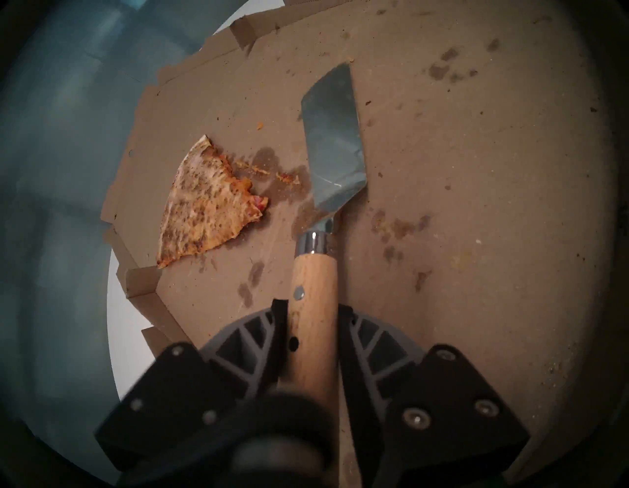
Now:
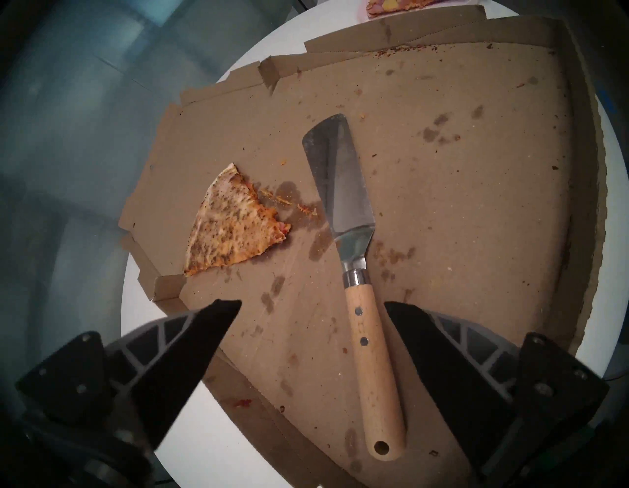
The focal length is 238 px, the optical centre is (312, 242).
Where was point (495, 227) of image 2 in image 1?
[536, 182]
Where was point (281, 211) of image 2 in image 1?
[257, 183]
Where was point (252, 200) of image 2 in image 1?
[224, 173]
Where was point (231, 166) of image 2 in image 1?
[203, 139]
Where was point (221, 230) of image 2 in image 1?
[193, 212]
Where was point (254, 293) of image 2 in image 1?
[230, 283]
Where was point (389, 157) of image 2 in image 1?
[388, 103]
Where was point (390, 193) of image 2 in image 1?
[391, 147]
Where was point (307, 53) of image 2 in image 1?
[285, 7]
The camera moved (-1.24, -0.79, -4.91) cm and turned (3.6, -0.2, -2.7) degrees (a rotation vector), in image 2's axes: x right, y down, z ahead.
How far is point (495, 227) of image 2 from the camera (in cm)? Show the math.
In image 1: (536, 182)
Lens distortion: too large to triangulate
Depth: about 15.1 cm
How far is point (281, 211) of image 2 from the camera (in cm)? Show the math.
In image 1: (257, 183)
Lens distortion: small
Corrected for the turn = (257, 183) rotated by (-3.6, 0.2, 2.7) degrees = (261, 196)
Parallax in x = 261 - 281 = -20 px
Pixels from centre = 261 - 312 = -51 px
Depth = (focal length * move right - pixels from centre * move ahead) / parallax = (238 * (-1.24) - (-51) * (-4.91)) / (-20) = (-295.12 - 250.41) / (-20) = -545.53 / (-20) = 27.3 cm
